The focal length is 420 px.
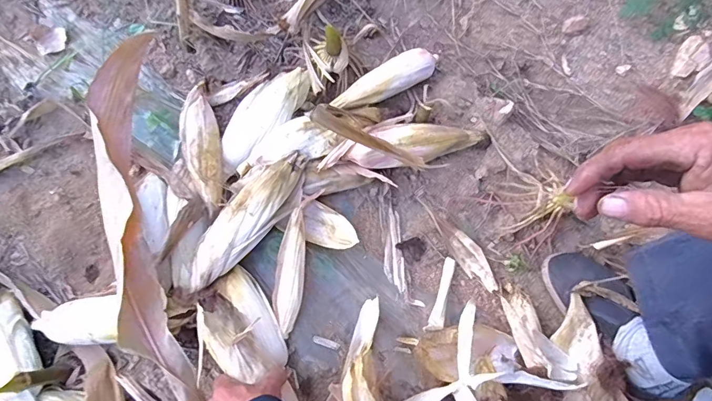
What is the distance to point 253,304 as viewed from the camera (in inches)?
25.57

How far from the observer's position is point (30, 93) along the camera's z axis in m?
0.782

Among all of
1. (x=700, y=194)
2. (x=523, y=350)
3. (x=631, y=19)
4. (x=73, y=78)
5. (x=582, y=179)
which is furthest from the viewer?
(x=73, y=78)

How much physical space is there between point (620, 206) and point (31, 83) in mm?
964

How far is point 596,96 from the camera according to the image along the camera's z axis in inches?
28.06

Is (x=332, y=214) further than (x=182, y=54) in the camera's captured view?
No

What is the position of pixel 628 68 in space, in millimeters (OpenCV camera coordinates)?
(456, -221, 705)

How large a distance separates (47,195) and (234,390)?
50.1cm

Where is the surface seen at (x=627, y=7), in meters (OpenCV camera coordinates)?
(0.459, -0.327, 0.713)

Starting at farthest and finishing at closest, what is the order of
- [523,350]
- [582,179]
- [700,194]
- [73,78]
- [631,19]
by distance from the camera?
[73,78] > [631,19] > [523,350] > [582,179] > [700,194]

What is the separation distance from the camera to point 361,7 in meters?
0.820

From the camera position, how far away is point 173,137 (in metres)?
0.751

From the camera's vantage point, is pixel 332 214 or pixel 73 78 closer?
pixel 332 214

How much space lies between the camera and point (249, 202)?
64.0 cm

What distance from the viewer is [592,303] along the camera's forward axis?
0.636 metres

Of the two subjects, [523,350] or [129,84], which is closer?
[523,350]

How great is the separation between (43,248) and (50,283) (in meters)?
0.060

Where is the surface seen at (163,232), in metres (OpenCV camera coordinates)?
(-0.308, 0.052, 0.674)

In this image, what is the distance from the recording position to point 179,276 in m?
0.661

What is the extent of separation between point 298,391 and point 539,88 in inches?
25.79

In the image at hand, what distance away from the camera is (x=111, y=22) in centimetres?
82.4

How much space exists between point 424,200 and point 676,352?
40.2 cm

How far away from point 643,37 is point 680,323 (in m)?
0.474
